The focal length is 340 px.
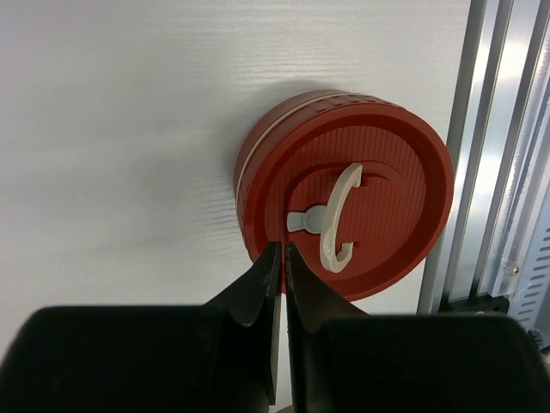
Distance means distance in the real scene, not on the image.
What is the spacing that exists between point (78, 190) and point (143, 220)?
4.1cm

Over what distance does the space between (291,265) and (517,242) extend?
277 mm

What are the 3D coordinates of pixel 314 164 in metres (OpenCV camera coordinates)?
(0.017, -0.021, 0.164)

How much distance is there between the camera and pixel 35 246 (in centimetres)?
20.7

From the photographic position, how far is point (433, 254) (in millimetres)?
285

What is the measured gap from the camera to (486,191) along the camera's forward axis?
266 mm

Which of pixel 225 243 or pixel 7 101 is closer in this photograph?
pixel 7 101

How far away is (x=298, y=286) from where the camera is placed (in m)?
0.093

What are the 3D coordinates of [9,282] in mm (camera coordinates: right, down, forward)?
(-173, 48, 213)

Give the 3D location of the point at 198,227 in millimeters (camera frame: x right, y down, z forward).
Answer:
(-54, 14, 226)

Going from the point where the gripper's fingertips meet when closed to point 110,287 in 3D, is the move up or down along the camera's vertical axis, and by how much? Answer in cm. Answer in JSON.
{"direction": "down", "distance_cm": 3.7}

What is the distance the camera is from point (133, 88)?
0.182 metres

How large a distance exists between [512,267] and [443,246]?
82 millimetres

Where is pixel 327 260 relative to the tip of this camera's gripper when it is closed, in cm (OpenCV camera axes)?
(2.2, 0.6, 0.9)

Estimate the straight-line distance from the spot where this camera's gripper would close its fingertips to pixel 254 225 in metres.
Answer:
0.021

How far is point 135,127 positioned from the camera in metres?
0.191

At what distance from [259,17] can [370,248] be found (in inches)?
5.56

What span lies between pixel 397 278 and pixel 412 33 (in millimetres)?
148

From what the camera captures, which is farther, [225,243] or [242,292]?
[225,243]

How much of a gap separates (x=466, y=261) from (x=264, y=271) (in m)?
0.255

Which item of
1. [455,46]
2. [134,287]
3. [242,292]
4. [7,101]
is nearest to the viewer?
[242,292]

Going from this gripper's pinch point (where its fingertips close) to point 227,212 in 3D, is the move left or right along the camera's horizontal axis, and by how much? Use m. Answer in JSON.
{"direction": "left", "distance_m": 0.036}

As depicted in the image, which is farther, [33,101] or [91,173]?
[91,173]

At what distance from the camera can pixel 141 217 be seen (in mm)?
214

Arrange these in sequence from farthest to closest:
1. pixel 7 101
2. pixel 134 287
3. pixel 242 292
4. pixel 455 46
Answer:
pixel 134 287 > pixel 455 46 > pixel 7 101 > pixel 242 292

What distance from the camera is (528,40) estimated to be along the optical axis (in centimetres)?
22.0

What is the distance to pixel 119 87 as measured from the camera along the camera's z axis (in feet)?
0.593
